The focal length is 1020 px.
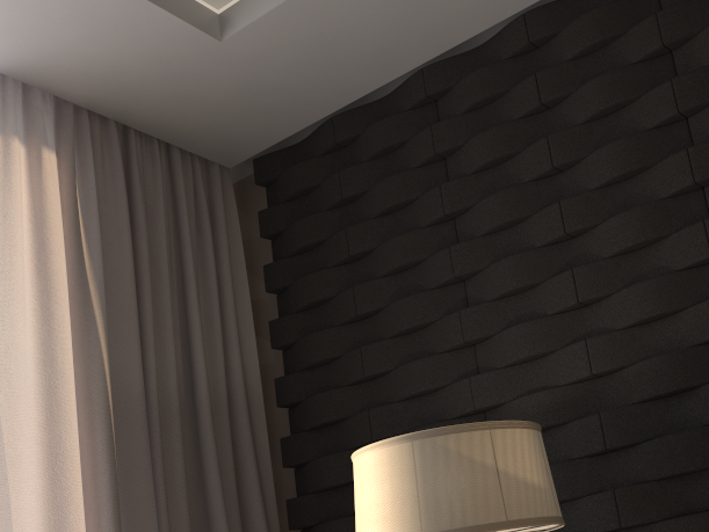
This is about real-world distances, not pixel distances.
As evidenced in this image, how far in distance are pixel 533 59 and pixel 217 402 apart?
147 cm

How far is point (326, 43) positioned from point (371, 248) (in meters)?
0.65

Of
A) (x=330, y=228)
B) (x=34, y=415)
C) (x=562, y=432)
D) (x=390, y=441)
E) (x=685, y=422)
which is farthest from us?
(x=330, y=228)

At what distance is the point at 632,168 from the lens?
2.62 metres

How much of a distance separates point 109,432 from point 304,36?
4.03ft

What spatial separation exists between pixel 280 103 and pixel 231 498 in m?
1.26

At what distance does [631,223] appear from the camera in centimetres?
259

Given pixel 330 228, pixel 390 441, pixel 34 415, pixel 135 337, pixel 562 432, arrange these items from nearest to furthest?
pixel 390 441, pixel 562 432, pixel 34 415, pixel 135 337, pixel 330 228

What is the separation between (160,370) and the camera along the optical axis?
325cm

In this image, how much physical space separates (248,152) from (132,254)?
0.65m

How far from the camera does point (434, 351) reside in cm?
304

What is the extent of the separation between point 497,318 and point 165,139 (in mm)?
1336

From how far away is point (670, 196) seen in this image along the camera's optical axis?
2.55 meters

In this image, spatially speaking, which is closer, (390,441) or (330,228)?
(390,441)

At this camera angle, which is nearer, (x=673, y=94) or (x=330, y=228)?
(x=673, y=94)

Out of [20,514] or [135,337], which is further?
[135,337]

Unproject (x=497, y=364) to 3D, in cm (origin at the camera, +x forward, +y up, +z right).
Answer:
(286, -28, 40)

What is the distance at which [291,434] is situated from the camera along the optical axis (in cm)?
343

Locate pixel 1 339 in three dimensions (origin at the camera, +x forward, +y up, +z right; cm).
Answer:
(283, -19, -89)

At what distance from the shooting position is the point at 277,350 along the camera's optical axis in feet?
11.9

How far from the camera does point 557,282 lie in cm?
274

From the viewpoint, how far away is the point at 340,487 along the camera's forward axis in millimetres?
3232

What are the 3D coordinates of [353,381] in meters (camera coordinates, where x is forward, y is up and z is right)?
(3.23, -0.36, 0.00)
